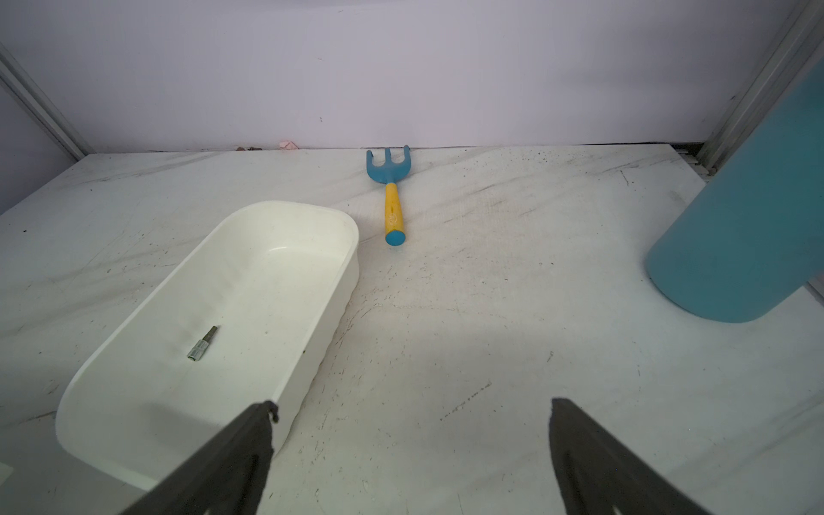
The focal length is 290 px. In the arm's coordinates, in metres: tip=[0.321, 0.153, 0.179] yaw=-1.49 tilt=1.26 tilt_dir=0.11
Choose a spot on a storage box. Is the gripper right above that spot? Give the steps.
Storage box: at (332, 311)
Spot straight below the gripper: (427, 497)
Offset right in the picture ≈ -0.079 m
Offset up in the picture ≈ 0.118 m
Picture right, in the arm's axes = (cos(yaw), sin(yaw)) = (cos(-1.49), sin(-1.49)) = (0.081, -0.997)
Picture up, in the arm's axes = (-sin(yaw), cos(yaw)) = (0.997, 0.081)
Move = offset right × picture right + offset up × picture up = -0.079 × (0.081, -0.997) + 0.118 × (0.997, 0.081) = (0.111, 0.088) m
Goal = tip + move = (0.321, 0.153) + (0.111, 0.088) = (0.432, 0.241) m
Length of the move = √(0.111² + 0.088²) = 0.142 m
Lined up (within 0.02 m)? 0.142 ≥ 0.02, so no
